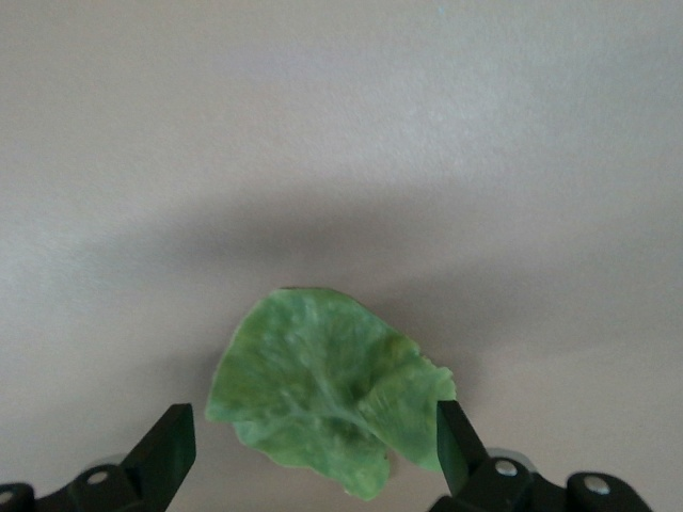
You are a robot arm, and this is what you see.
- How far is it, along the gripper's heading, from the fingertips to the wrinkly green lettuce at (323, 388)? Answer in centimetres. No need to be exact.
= 4
